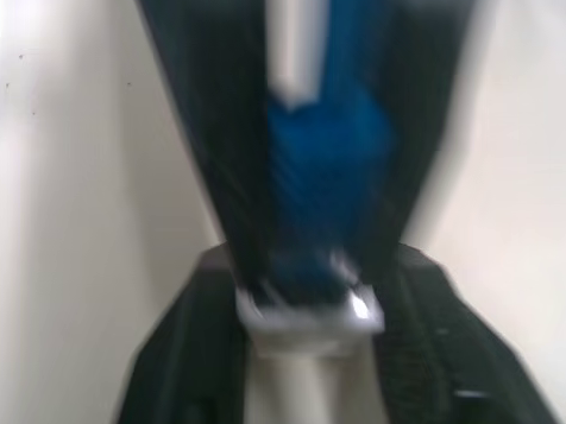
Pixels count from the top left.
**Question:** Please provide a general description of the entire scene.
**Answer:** The photograph is a blurred close-up looking along two dark gripper fingers, with a blue item between them and a pale, shiny piece near their ends. Dark shapes extend from either side of that piece towards the bottom of the view. The background is a plain, off-white surface with a few small dark specks at the upper left.

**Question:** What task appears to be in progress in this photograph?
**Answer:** The gripper appears to be handling a small item at close range, although the exact purpose cannot be determined from this view.

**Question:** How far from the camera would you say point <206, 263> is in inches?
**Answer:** 3

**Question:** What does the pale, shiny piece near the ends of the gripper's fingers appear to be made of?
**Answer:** It appears to be made of plastic or metal, although the blur makes it impossible to be certain.

